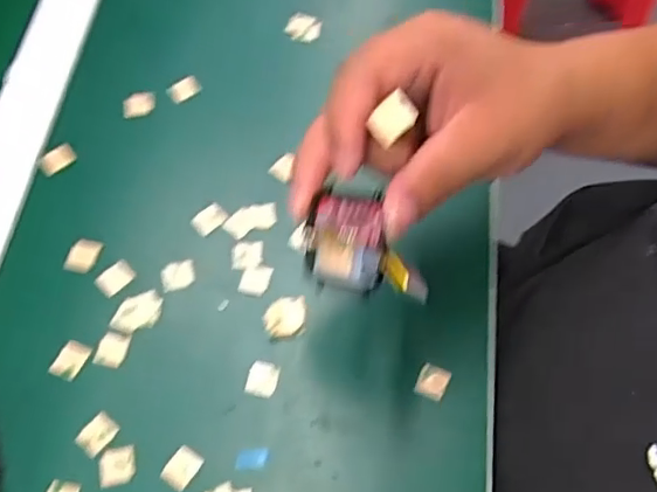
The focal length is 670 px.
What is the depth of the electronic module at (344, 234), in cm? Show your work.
Opposite edges: (344, 191), (344, 290)
True size ≈ 4.4 cm
Apparent size = 290 - 191 = 99 px
Distance = focal length * true size / apparent size = 670 * 4.4 / 99 = 29.8 cm
